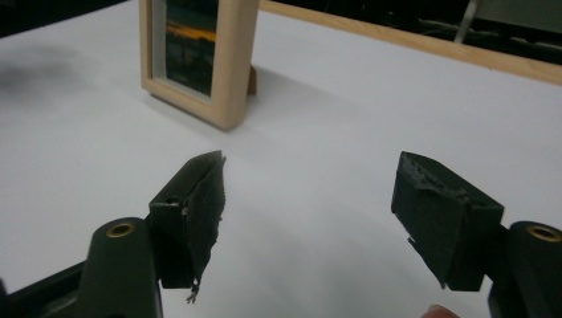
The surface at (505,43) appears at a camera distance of 162.4cm.
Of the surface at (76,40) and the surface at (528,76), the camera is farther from the surface at (76,40).
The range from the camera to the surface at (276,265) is 17.4cm.
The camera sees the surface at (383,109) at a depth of 27.8cm.
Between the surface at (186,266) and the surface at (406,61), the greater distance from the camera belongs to the surface at (406,61).
